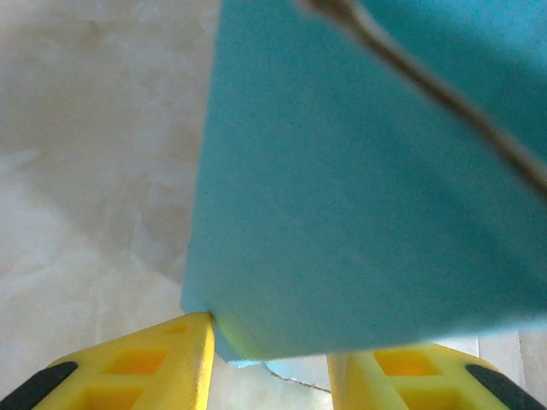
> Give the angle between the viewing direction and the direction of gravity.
33 degrees
